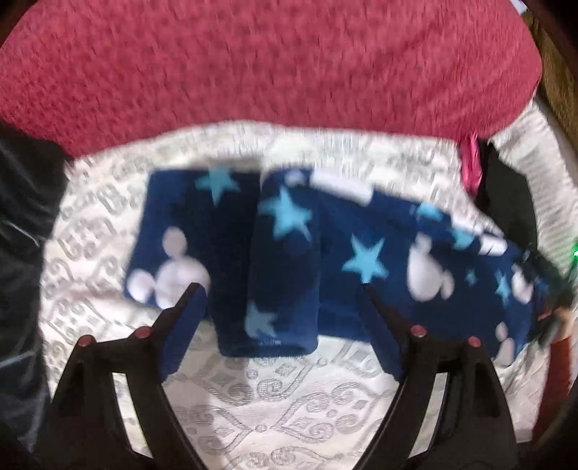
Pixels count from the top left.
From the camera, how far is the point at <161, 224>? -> 9.2 in
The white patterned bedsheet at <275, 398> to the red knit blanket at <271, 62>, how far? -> 14.6 in
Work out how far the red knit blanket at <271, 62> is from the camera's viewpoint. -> 8.1 in
